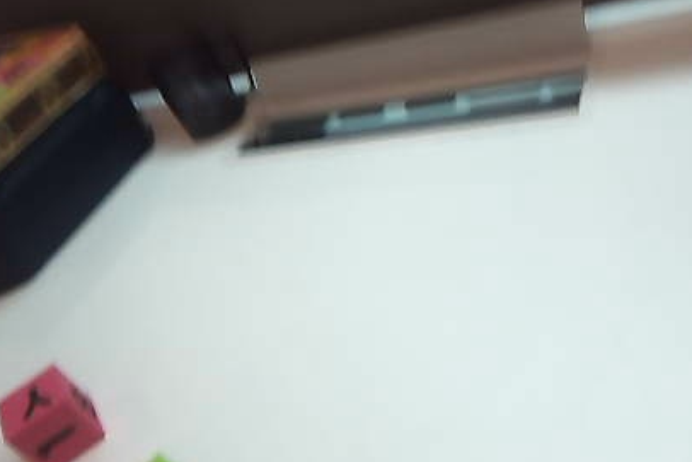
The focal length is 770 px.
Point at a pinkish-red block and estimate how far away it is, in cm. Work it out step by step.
Position in the image: (48, 418)
Endpoints: (23, 386), (74, 458)
Size in pixels = sqrt((74 - 23)**2 + (458 - 386)**2) = 88 px
Real size ~ 6.6 cm
Depth = focal length * real size / size in pixels = 770 * 6.6 / 88 = 57.8 cm
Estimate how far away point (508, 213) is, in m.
0.60
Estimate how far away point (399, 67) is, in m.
0.80
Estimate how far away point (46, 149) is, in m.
0.81
